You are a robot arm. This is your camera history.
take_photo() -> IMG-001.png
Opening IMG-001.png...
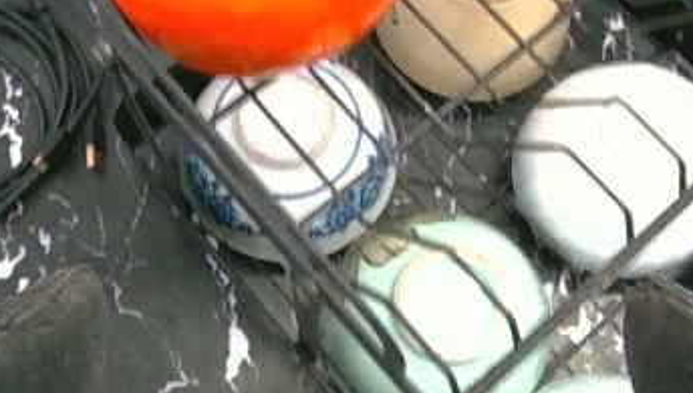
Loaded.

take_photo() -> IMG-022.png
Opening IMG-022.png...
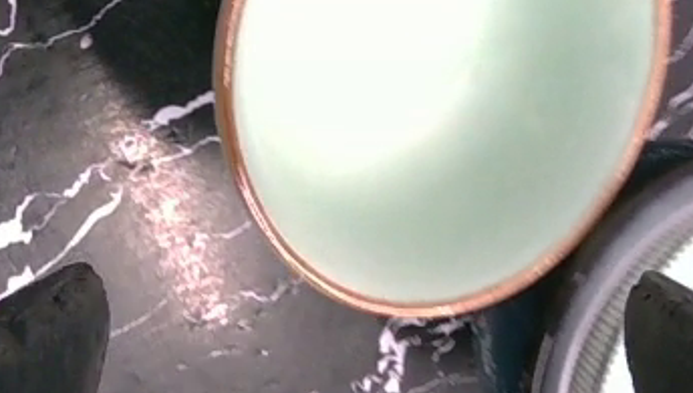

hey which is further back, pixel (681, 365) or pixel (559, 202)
I think pixel (559, 202).
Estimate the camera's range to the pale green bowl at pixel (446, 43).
About 0.236m.
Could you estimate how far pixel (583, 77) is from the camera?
That's 0.228m.
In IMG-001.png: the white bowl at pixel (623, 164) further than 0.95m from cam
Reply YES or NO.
NO.
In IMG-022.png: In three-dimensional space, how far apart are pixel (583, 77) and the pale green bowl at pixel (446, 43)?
About 0.038m apart.
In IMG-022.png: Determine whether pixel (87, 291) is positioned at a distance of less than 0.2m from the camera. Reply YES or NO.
YES.
